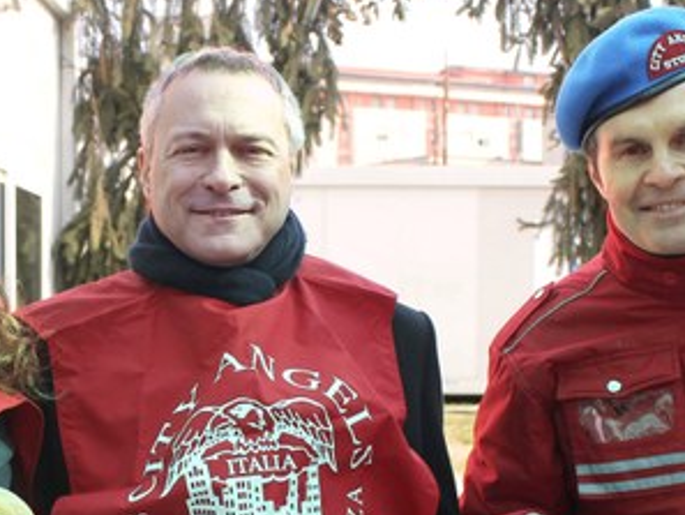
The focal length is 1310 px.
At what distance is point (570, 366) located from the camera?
203 centimetres

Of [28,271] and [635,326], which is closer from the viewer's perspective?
[635,326]

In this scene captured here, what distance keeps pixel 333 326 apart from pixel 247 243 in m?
0.19

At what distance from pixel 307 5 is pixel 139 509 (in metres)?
5.84

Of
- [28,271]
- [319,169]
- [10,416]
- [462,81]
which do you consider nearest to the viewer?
[10,416]

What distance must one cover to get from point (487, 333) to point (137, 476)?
33.2 ft

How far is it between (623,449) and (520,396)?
17cm

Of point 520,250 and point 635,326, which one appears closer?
point 635,326

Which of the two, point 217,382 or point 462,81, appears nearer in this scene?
point 217,382

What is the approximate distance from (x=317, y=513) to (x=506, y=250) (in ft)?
32.8

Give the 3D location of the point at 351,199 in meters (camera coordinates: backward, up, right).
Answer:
(-11.56, 0.51, 0.08)

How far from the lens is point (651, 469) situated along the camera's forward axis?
6.40ft

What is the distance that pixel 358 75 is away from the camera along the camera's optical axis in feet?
53.8

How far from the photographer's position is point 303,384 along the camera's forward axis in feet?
6.13

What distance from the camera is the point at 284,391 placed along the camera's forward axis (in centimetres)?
185

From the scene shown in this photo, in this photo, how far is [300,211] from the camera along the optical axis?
11.7 m

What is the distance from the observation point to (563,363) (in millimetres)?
2030

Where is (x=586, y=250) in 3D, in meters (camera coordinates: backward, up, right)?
(-7.41, 0.04, 1.35)

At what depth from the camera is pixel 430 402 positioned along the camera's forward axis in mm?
2032

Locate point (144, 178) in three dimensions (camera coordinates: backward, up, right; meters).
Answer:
(-2.00, 0.12, -0.31)

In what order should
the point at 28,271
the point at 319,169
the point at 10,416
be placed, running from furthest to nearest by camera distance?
the point at 319,169
the point at 28,271
the point at 10,416

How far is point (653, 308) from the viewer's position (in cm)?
202

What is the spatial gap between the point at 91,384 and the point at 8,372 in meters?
0.13
